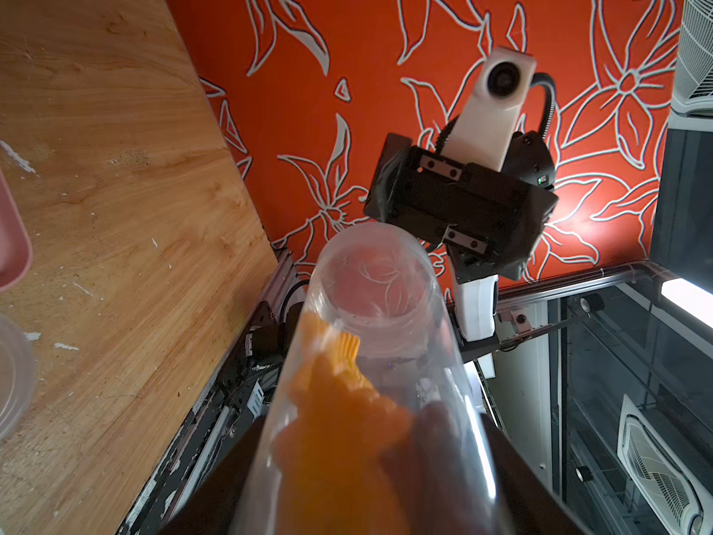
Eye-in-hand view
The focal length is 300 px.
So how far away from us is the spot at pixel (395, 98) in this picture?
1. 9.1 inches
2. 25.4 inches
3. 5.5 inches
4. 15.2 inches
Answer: 2.
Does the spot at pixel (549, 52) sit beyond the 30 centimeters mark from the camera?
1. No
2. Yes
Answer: 2.
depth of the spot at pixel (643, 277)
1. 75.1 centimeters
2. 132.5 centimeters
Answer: 1.
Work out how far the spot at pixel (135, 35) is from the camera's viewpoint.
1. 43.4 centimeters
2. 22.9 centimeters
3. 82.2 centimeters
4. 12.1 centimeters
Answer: 1.
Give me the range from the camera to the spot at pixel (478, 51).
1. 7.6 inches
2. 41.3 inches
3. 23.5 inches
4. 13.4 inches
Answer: 3.
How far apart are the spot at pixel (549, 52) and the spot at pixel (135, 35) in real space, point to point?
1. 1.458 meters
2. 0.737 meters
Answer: 2.
